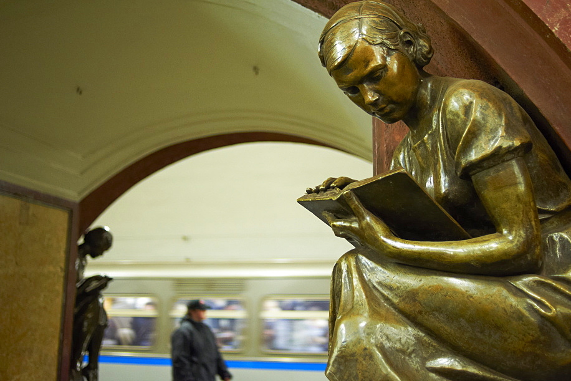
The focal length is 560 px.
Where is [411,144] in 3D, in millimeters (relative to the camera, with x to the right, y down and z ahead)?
(308, -111, 1360)

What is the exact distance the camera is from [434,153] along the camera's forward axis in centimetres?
126

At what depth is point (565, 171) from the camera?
1.32 metres

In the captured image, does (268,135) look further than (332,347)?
Yes

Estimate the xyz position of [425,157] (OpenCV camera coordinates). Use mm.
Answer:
(326, -77, 1299)

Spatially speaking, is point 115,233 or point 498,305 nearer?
point 498,305

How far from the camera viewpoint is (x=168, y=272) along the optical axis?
914 centimetres

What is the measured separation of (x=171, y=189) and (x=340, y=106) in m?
6.71

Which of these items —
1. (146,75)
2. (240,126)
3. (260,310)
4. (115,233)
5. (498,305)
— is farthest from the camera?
(115,233)

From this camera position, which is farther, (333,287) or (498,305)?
(333,287)

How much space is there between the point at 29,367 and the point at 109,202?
194 cm

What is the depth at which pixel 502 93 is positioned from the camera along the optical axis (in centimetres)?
116

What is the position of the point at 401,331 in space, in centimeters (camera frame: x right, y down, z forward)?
(23, 27, 108)

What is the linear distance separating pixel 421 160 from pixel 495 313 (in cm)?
42

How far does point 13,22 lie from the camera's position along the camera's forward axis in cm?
342

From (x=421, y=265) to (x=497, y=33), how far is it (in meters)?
0.71

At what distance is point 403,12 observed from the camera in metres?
1.74

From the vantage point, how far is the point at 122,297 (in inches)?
366

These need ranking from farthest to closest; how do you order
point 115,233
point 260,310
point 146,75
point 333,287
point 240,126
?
point 115,233 → point 260,310 → point 240,126 → point 146,75 → point 333,287

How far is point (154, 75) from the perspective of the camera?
4300 millimetres

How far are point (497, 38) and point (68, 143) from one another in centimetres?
410

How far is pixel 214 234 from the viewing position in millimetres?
9877

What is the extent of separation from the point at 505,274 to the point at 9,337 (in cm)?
410
